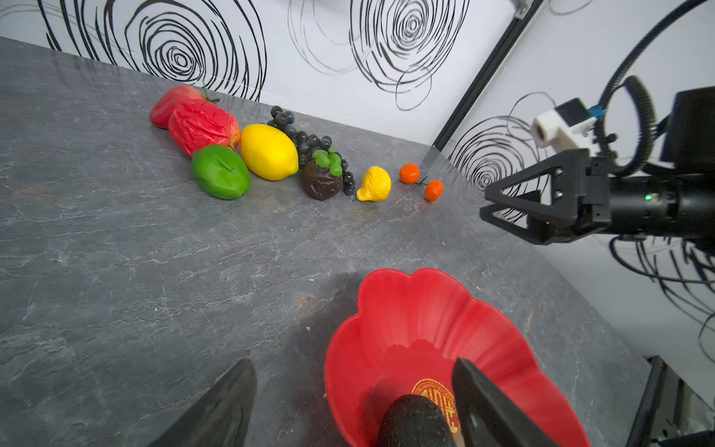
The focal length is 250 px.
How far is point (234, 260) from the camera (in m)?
0.257
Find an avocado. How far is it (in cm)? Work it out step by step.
Pixel: (413, 422)
Endpoints: (382, 420), (446, 420)
Apparent size = 446 − 382 = 64 px
Physical size ≈ 4.5 cm
Distance = focal length × physical size ÷ apparent size = 250 × 4.5 ÷ 64 = 17.6 cm
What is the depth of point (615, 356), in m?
0.447
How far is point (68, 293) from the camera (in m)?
0.183
